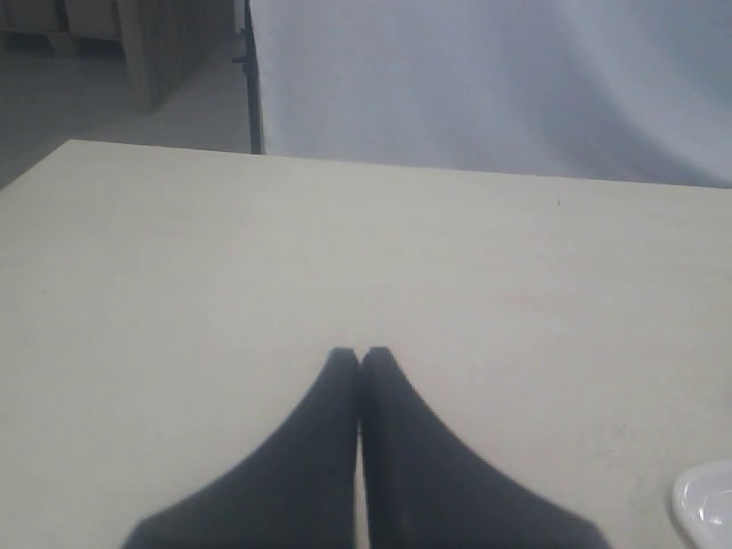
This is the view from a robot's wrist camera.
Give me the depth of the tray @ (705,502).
I'd estimate 30.0 cm.

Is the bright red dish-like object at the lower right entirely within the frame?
The dish-like object is white rather than red, and it is cut off by the edge of the frame.

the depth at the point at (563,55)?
86.7 cm from the camera.

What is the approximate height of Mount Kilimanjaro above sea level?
Mount Kilimanjaro rises approximately 5,895 metres above sea level.

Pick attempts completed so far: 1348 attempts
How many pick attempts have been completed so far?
A total of 1348 pick attempts have been completed so far.

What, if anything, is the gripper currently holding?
The gripper does not appear to be holding anything.

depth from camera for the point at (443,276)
Depth: 47.8 cm.

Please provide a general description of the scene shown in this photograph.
The photograph shows a largely empty, pale cream tabletop, with two dark gripper fingers extending from the bottom edge. Part of a white, rounded dish-like object is visible at the lower right. A pale fabric sheet hangs behind the table, and a darker floor area can be seen at the upper left.

